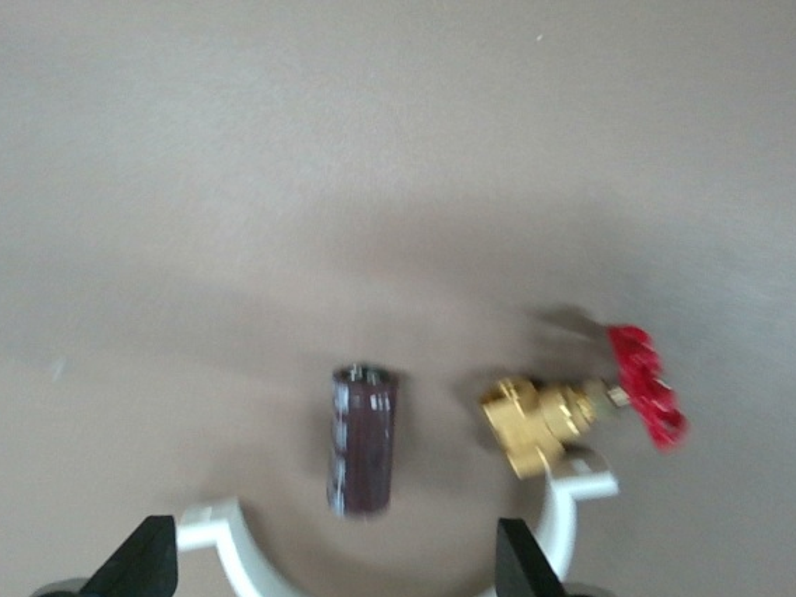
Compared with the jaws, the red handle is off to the right.
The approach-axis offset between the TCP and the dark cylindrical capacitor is 7 cm.
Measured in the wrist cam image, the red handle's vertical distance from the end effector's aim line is 4 cm up.
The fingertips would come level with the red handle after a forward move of 4 cm.
